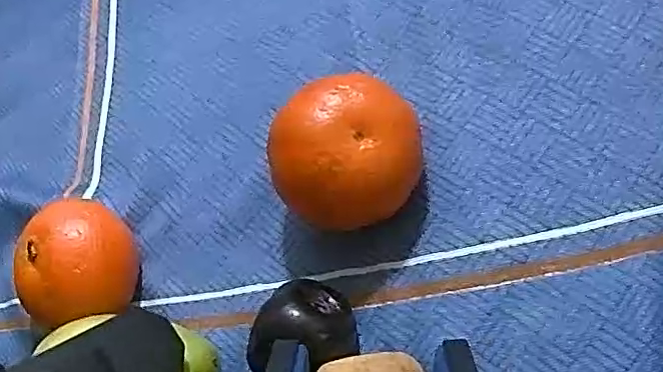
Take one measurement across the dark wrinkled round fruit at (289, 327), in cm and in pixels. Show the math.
Real span ≈ 2.4 cm
Endpoints: (251, 332), (354, 319)
Span in the image = √((354 - 251)² + (332 - 319)²) = 104 px
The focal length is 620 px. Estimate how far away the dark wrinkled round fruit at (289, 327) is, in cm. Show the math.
Distance = focal length × real span / span in the image = 620 × 2.4 / 104 = 14.3 cm
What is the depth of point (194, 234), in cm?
17.5
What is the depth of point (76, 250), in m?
0.155
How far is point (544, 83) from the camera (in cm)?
15.0
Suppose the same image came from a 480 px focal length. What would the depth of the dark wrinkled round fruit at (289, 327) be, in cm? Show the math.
Distance = focal length × real span / span in the image = 480 × 2.4 / 104 = 11.1 cm
